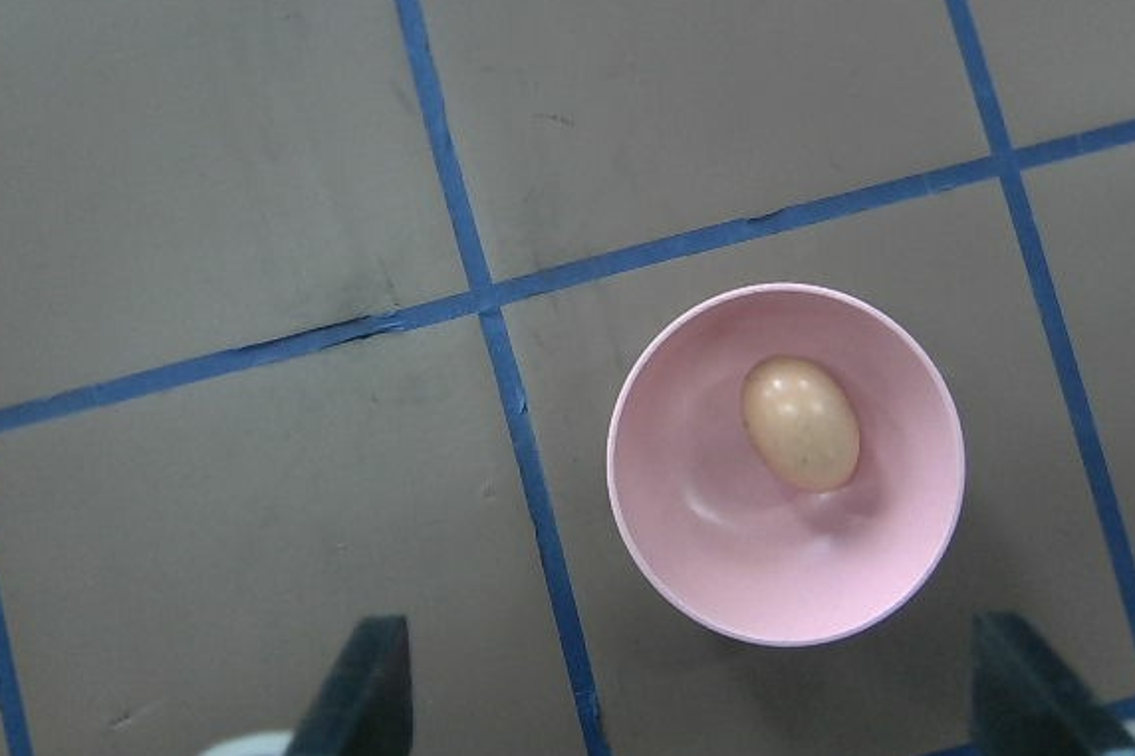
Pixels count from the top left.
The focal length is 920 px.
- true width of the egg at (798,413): 4 centimetres
